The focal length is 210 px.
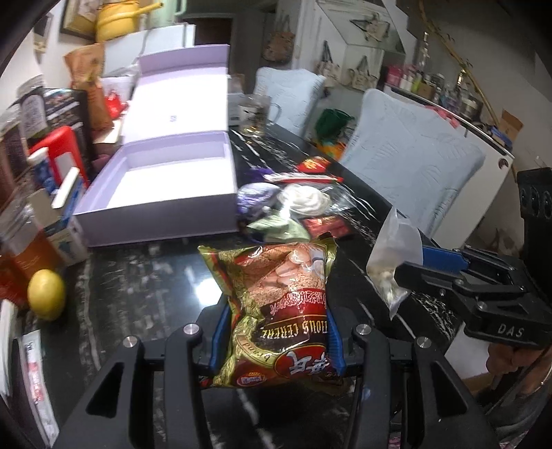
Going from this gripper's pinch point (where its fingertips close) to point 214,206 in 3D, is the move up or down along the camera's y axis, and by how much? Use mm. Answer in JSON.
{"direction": "up", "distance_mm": 65}

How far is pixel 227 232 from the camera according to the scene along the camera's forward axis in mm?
265

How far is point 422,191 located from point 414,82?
139.9cm

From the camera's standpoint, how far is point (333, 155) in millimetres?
1474

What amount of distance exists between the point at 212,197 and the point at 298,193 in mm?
138

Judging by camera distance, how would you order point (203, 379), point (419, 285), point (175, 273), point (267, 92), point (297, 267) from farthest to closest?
point (267, 92), point (175, 273), point (419, 285), point (297, 267), point (203, 379)

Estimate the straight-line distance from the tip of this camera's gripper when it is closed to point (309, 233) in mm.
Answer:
148

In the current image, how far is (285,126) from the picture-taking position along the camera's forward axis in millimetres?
750

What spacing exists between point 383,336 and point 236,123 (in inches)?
26.04

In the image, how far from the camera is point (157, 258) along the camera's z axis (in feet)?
0.733

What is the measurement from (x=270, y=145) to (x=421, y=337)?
0.498m

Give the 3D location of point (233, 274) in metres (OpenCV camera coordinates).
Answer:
(-0.019, 0.018, 0.095)

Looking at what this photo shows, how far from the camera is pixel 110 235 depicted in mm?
214

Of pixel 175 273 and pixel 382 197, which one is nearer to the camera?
pixel 175 273

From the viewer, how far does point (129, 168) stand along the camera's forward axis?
35.5cm

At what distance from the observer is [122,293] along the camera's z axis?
182 mm

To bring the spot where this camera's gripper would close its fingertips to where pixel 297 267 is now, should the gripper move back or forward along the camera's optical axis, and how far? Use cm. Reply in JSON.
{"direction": "back", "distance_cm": 3.5}

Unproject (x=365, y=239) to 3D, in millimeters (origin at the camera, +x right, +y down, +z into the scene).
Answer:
(130, 9, 284)

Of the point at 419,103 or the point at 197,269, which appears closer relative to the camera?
the point at 197,269

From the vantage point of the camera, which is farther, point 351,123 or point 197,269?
point 351,123

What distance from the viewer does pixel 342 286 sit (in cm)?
22.5

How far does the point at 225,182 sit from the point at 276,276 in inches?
11.03

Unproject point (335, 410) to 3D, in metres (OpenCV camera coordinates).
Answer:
(0.052, 0.152, 0.129)

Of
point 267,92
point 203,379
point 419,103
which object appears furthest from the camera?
point 419,103

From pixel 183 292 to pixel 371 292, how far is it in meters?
0.207

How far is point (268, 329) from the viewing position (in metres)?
0.079

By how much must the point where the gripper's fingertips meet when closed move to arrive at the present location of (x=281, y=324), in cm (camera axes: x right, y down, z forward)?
(0.3, 0.2, -5.1)
